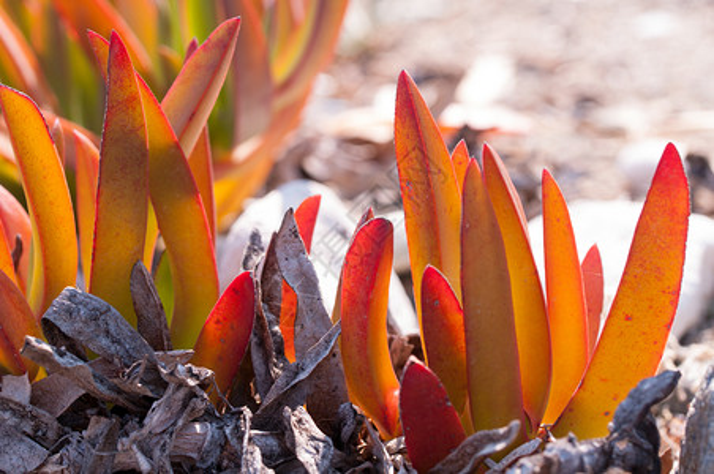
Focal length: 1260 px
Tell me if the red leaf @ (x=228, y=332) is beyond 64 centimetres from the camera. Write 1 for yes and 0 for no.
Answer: 0
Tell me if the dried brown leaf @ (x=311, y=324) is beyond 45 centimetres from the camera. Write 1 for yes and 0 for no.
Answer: 0
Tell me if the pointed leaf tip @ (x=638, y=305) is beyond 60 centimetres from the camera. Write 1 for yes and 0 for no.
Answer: 0
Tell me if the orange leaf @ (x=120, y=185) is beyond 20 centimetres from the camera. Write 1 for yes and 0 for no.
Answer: 1
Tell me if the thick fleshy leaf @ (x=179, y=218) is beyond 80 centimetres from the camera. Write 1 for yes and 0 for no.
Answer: 0
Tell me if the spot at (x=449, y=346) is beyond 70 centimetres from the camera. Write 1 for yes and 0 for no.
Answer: 0
